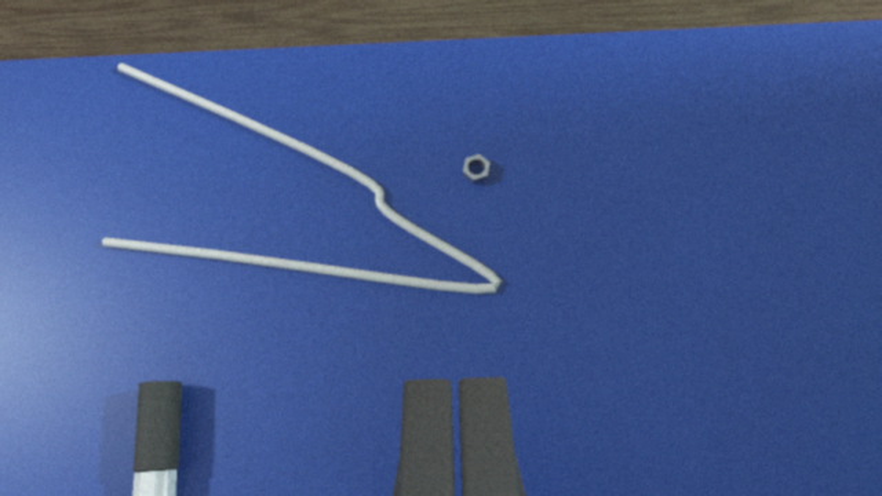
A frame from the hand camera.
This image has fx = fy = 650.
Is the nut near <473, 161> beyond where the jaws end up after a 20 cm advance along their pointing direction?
no
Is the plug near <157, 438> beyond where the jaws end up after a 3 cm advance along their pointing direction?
yes
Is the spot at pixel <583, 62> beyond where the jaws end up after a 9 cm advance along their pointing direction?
yes
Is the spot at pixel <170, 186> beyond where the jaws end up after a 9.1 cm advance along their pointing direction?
yes
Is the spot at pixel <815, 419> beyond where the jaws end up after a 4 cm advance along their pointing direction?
yes
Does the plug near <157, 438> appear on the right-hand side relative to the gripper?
no
